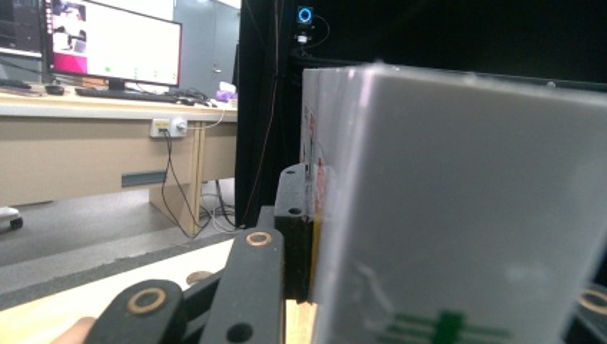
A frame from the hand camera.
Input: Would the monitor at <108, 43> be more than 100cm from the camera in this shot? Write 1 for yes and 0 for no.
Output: 1
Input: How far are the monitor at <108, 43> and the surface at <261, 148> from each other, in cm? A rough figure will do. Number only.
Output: 93
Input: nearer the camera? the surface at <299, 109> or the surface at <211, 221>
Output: surface at <299, 109>
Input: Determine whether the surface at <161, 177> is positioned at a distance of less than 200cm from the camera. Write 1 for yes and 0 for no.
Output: 1
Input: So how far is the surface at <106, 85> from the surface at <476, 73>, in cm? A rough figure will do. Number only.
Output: 176
